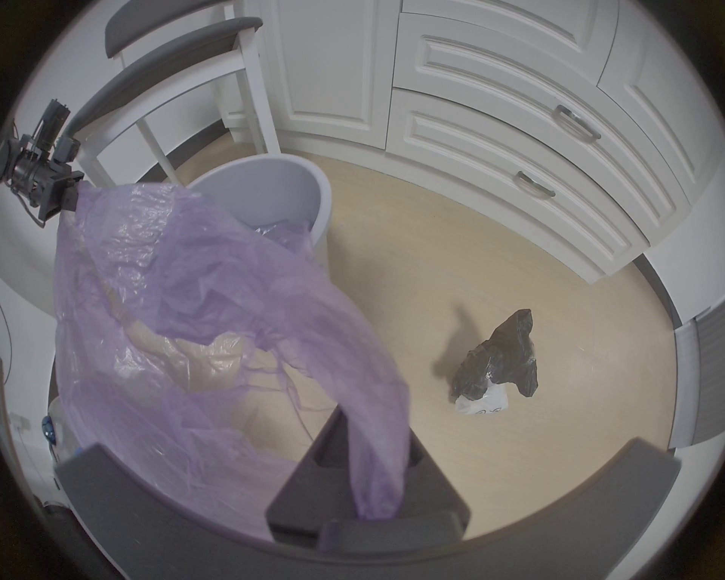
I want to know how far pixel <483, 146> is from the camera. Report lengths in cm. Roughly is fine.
34
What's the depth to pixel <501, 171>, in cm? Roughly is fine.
37
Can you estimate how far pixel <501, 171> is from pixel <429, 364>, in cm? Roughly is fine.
48
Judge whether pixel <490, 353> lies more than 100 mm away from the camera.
yep
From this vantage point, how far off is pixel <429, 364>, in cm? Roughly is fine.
33
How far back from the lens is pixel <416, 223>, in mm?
475
